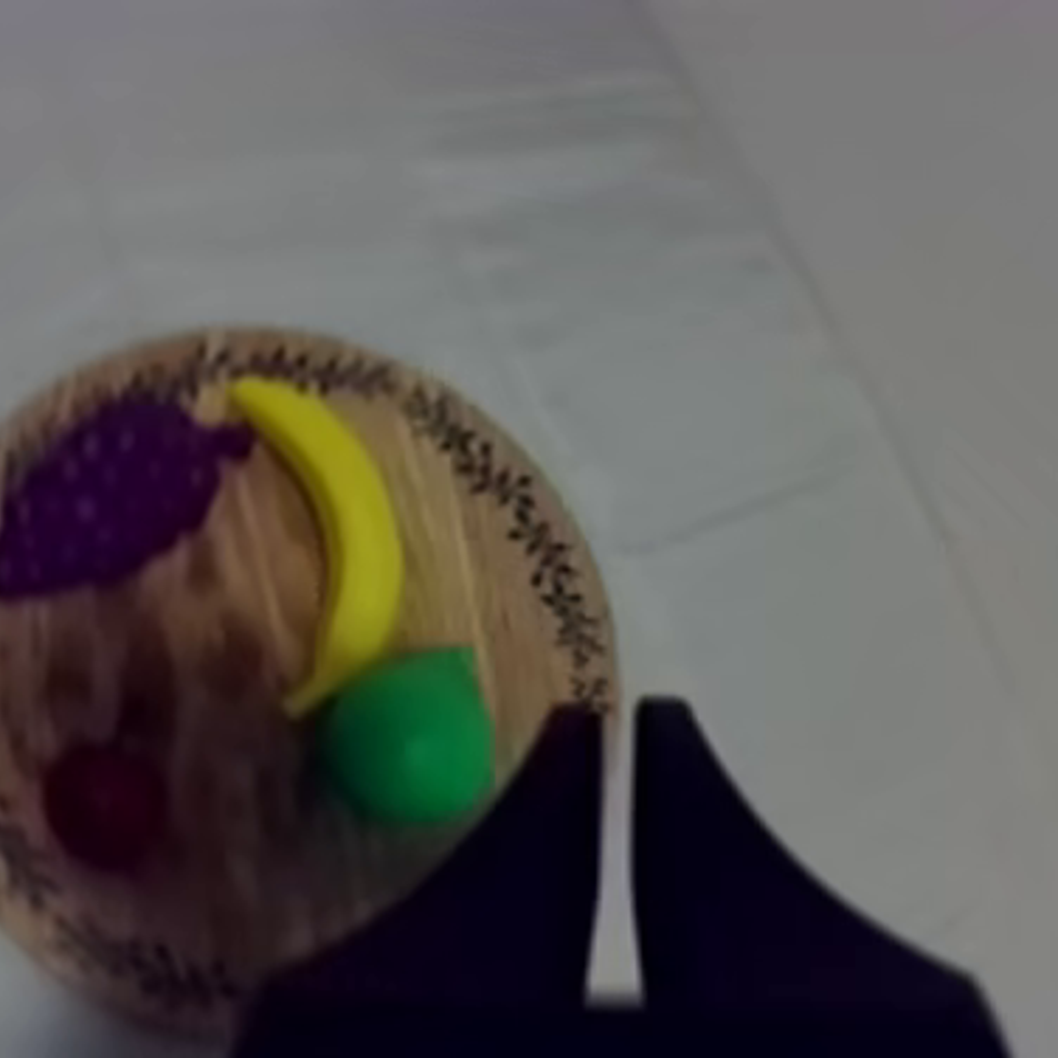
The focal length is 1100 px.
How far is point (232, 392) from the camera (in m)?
0.432
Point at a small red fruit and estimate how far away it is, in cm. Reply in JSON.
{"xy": [105, 803], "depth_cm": 34.4}
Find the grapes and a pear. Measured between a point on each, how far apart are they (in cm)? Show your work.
Grapes: pixel (105, 496), depth: about 37.2 cm
Pear: pixel (409, 738), depth: about 38.6 cm
Difference across the image: about 14.6 cm
Depth difference = 38.6 - 37.2 = 1.4 cm
Total distance = sqrt(difference across the image^2 + depth difference^2) = sqrt(14.6^2 + 1.4^2) = 14.7 cm
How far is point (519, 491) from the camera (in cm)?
48.9
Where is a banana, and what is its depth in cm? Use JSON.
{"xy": [339, 538], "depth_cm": 42.6}
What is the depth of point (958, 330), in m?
0.570
